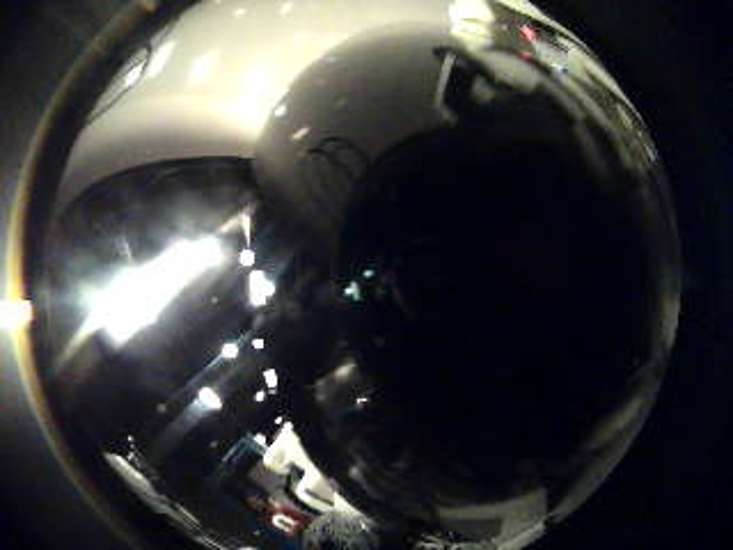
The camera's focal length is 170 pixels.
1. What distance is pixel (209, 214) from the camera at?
about 2.31 metres
